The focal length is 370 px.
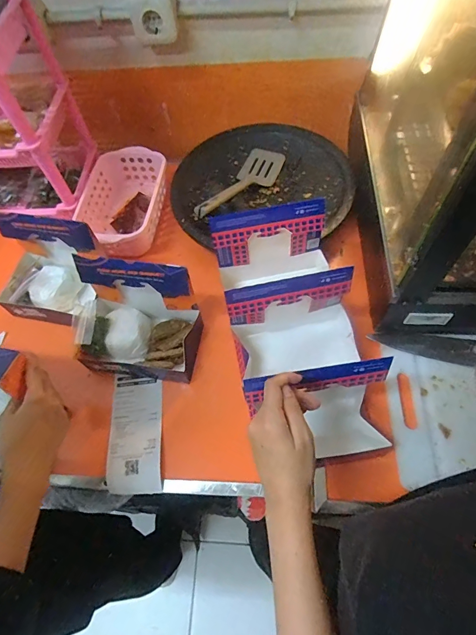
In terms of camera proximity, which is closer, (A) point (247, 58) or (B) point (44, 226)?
(B) point (44, 226)

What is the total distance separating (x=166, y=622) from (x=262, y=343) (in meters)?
1.070

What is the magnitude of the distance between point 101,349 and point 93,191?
0.342 metres

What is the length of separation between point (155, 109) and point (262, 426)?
0.853m

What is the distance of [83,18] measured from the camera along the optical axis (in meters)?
0.713

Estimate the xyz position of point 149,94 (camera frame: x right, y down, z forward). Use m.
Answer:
(-0.210, -0.528, 0.879)

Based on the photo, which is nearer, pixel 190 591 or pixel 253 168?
pixel 253 168

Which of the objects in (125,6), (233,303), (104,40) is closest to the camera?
(233,303)

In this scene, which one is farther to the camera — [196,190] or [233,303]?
[196,190]

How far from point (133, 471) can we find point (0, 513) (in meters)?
0.175

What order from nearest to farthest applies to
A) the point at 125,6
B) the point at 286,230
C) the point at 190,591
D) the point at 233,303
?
the point at 233,303, the point at 286,230, the point at 125,6, the point at 190,591

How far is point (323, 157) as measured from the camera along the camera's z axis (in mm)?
735

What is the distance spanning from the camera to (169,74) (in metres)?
0.843

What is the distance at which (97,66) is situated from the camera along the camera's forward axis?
821mm

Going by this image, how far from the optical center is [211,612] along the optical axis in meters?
1.173

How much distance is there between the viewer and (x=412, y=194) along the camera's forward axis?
1.803 feet

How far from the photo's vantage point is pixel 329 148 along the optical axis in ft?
2.437

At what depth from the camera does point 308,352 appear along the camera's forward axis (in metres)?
0.602

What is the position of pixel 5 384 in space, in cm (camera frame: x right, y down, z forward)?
(-27.8, 8.0, 44.3)

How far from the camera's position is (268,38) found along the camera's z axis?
77.4 centimetres

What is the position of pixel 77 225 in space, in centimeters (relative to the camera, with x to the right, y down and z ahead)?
(-24.9, -14.3, 57.7)

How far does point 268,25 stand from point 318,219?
0.473 meters

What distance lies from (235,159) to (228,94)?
8.41 inches
